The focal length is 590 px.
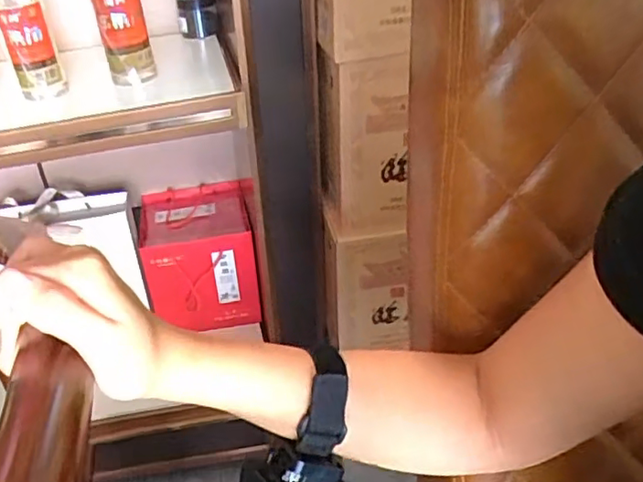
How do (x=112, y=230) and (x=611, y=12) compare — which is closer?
(x=611, y=12)

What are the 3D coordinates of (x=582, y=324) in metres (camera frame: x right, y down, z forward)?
(0.127, 0.042, 0.314)

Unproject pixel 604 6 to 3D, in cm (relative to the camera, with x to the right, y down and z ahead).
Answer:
(14.8, -12.5, 34.5)

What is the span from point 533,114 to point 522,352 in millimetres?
136

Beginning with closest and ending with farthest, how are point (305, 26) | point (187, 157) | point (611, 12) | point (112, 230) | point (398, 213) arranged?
point (611, 12) < point (305, 26) < point (398, 213) < point (112, 230) < point (187, 157)

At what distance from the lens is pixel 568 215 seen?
0.39m

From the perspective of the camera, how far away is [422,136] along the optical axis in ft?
1.31

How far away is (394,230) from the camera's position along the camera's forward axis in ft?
2.99

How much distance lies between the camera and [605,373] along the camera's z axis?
31.0cm

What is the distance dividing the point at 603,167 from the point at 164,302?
2.961ft

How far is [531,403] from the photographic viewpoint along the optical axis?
33.2 centimetres

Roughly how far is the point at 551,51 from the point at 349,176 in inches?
20.83

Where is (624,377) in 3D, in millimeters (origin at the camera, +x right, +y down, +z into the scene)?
(143, 66, 307)

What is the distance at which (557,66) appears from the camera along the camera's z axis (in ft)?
1.15

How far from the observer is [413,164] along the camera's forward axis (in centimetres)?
41.7

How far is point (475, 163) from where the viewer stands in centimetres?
37.5

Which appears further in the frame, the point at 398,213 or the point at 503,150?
the point at 398,213

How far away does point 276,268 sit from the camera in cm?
102.1

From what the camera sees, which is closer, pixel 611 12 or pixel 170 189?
pixel 611 12

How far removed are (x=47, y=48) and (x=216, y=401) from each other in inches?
26.37

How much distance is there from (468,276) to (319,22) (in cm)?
47.1

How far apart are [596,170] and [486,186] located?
62 mm

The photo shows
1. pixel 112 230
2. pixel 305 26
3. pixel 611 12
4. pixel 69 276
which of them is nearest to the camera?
pixel 69 276
